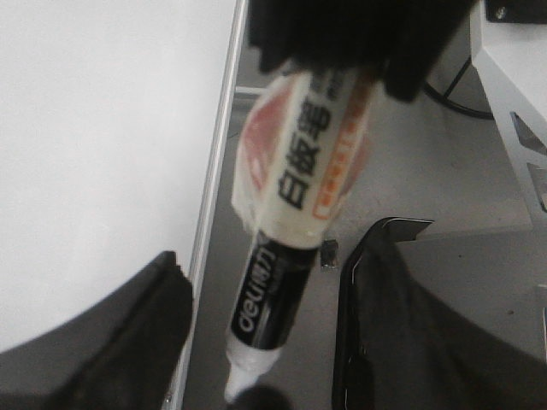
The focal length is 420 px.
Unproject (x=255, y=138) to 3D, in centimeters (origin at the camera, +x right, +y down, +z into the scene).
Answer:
(-0.4, -1.0, 8.9)

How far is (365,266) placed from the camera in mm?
112

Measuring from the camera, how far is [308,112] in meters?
0.077

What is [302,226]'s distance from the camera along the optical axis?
3.41 inches

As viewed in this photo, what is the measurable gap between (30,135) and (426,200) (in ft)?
3.505

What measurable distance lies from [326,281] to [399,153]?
0.434 metres

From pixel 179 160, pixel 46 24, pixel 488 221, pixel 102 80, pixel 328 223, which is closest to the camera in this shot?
pixel 328 223

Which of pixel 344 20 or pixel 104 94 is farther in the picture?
pixel 104 94

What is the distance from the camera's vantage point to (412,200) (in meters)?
1.170

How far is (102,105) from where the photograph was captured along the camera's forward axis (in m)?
0.315

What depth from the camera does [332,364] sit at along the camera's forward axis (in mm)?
1021

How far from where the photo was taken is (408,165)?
1.209 meters

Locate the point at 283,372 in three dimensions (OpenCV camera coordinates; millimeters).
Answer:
(22, 453, 1021)

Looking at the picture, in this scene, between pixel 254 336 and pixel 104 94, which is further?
pixel 104 94

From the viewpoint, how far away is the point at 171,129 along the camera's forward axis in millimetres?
369

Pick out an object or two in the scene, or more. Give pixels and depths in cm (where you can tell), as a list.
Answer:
- dark cable (467,111)
- plain grey floor (402,163): 121.2 cm

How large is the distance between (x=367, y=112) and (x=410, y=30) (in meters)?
0.017

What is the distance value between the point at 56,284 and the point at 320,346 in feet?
2.841
